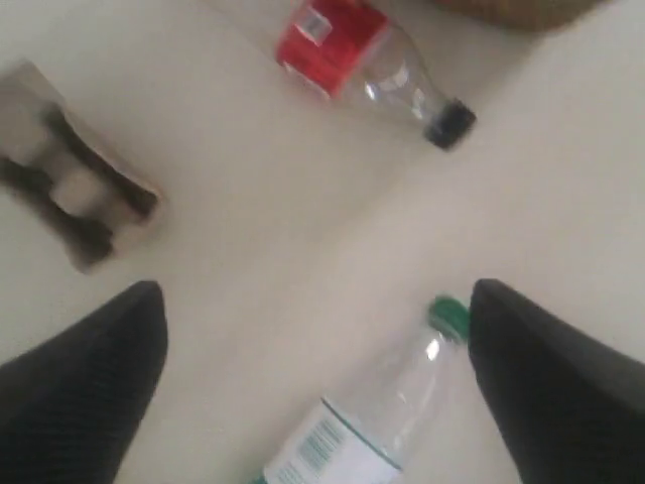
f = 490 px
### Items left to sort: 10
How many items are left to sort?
There are 10 items left to sort.

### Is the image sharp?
No, it is rather blurry.

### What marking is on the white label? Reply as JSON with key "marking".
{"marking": "barcode"}

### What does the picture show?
Two clear plastic bottles, a brownish object with dark bands and part of a brown object lie on a pale surface, with two dark gripper fingers at the lower edges.

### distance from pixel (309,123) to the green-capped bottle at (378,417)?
around 0.21 m

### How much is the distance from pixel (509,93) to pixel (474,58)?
around 0.04 m

